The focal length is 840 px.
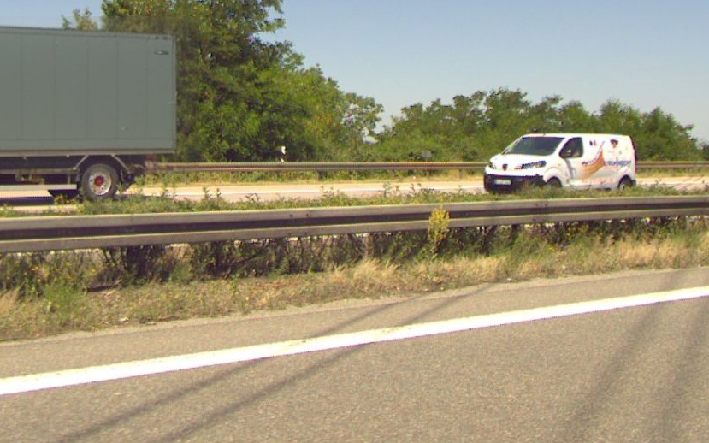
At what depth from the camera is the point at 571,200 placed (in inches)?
491

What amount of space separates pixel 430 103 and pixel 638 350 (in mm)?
38800

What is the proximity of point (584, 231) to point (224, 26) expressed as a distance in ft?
79.7

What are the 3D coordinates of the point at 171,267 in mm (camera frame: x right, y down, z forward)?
(-1814, 452, 8288)

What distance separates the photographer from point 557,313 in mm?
7944

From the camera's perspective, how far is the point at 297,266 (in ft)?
31.1

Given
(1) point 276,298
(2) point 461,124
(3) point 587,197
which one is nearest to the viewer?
(1) point 276,298

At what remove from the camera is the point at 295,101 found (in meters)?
36.9

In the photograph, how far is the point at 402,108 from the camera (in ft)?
149

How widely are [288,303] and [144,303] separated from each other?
4.60 feet

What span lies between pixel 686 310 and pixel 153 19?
93.8 feet

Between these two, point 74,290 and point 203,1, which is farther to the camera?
point 203,1

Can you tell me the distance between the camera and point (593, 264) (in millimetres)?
11312

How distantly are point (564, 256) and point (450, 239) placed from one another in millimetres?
1479

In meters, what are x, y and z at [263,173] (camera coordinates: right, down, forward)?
(-3.73, -1.89, 34.55)

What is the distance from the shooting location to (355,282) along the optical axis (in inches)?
352

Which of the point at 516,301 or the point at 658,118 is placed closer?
the point at 516,301

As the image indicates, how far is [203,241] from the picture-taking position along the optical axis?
8.74 metres

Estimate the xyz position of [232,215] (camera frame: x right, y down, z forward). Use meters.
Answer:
(-1.25, -0.05, 8.54)

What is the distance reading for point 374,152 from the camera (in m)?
39.7

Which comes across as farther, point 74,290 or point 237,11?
point 237,11

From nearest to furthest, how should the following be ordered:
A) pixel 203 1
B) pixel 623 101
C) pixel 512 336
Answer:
1. pixel 512 336
2. pixel 203 1
3. pixel 623 101

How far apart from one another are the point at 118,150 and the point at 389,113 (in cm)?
2583
